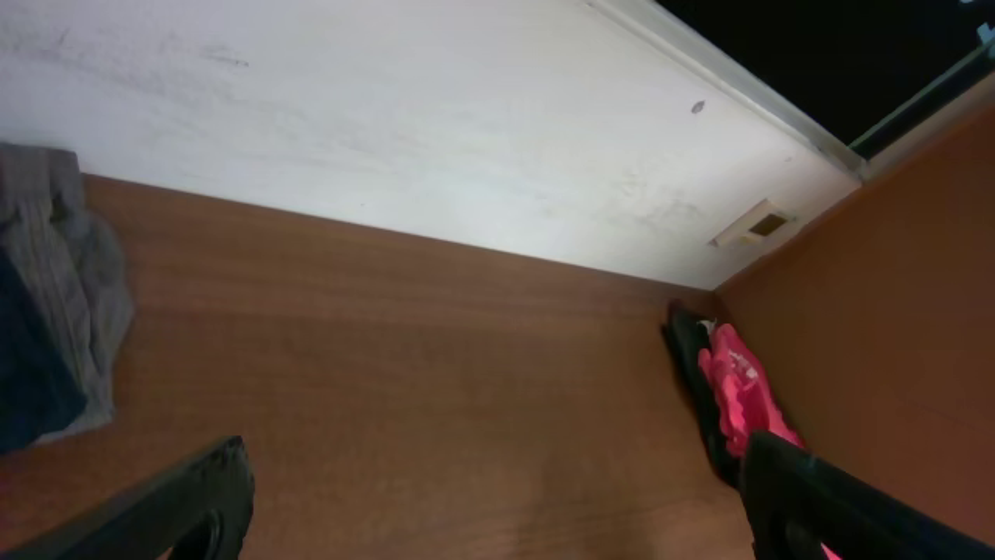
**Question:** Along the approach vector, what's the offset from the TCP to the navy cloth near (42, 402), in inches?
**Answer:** 7.2 in

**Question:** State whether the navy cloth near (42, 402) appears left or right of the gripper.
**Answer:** Left

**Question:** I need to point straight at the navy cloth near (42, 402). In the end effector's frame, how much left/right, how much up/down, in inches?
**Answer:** Left by 11.6 in and down by 5.5 in

